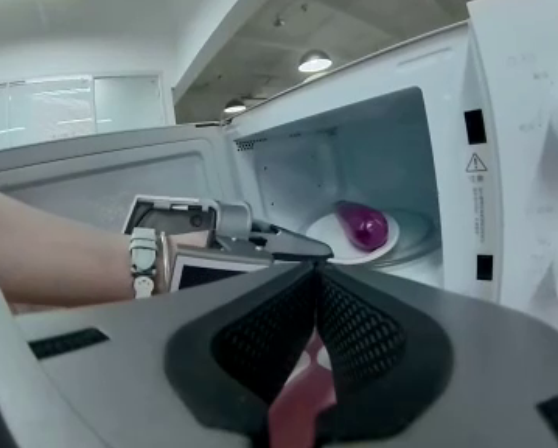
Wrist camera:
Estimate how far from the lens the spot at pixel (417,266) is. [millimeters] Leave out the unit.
223
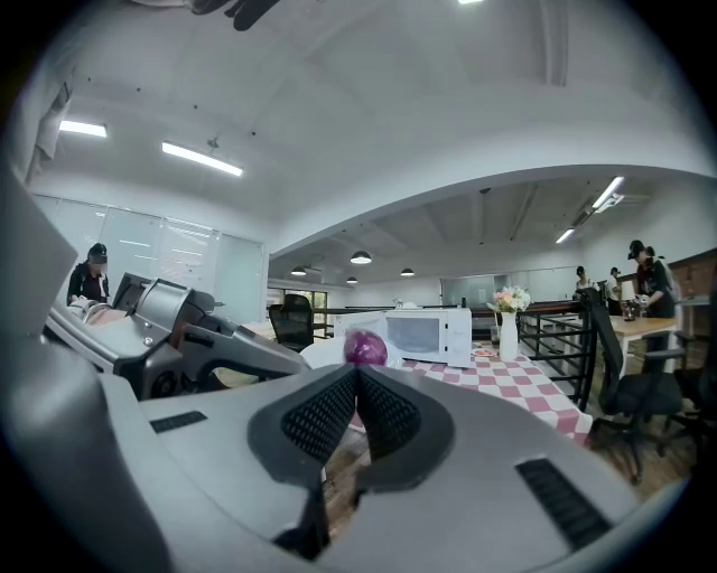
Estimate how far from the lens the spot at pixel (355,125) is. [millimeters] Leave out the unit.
1939
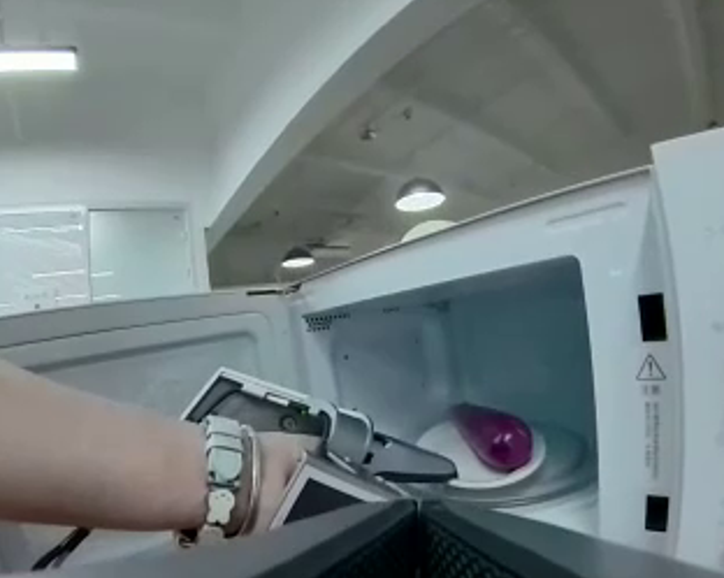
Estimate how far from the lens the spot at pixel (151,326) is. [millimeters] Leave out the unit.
285
